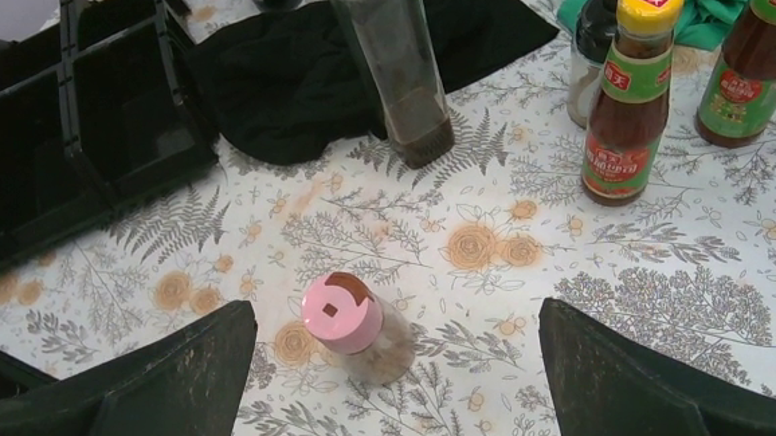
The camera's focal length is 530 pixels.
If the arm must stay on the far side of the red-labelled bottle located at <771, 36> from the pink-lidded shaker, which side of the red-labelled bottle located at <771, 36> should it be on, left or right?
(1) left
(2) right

2

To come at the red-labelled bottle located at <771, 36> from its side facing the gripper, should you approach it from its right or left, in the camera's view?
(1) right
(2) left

2

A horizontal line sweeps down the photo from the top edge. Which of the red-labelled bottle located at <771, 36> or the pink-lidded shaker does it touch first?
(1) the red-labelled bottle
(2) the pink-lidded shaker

1

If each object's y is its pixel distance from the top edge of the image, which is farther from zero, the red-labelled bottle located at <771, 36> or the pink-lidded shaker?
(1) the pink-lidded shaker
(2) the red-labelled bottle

1

